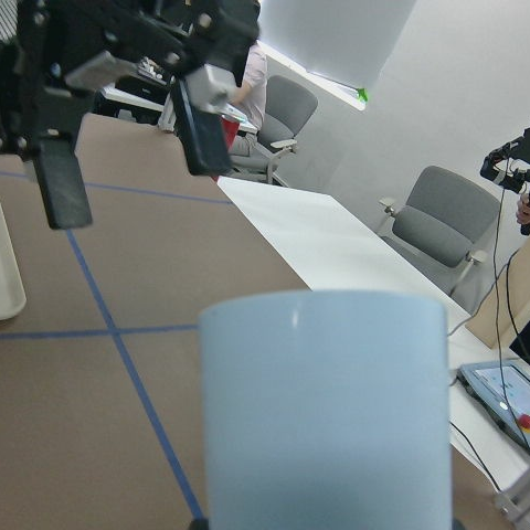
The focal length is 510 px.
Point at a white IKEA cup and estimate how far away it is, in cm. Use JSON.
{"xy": [327, 381], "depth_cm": 10.8}
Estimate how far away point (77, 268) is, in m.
0.710
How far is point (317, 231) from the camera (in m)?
1.518
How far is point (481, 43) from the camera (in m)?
2.746
